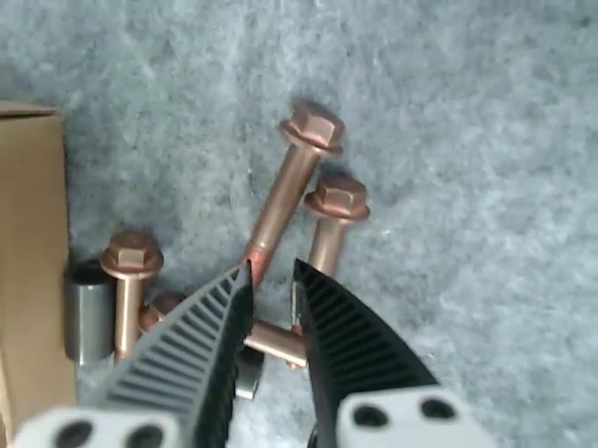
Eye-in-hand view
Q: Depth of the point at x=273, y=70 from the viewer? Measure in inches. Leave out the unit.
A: 4.9
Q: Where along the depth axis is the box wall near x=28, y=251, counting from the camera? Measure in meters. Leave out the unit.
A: 0.133
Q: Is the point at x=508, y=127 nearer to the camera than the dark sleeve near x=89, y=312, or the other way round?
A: point at x=508, y=127
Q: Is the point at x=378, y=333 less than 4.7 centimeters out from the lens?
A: No.
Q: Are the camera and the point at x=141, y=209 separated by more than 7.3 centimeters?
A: Yes.
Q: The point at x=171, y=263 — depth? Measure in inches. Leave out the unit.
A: 6.0
